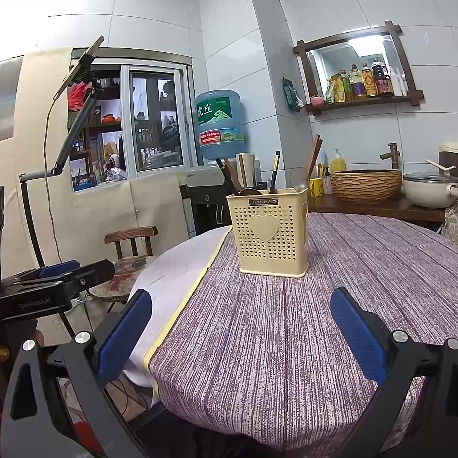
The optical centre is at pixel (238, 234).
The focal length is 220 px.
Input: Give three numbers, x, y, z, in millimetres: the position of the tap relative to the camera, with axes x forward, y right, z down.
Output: (939, 819, -381)
